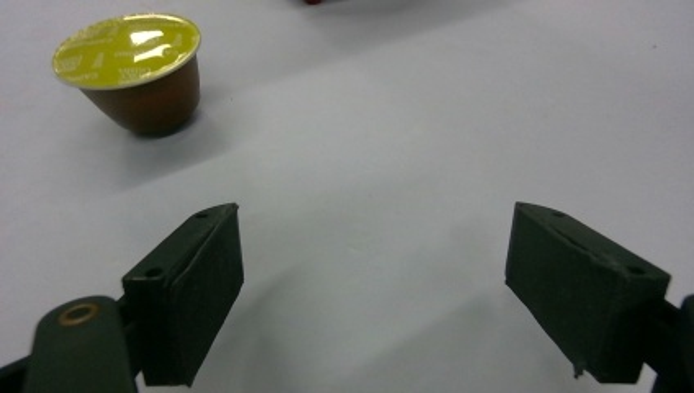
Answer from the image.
<question>Is there a yellow-lidded coffee capsule in view? Return a boolean.</question>
<answer>True</answer>
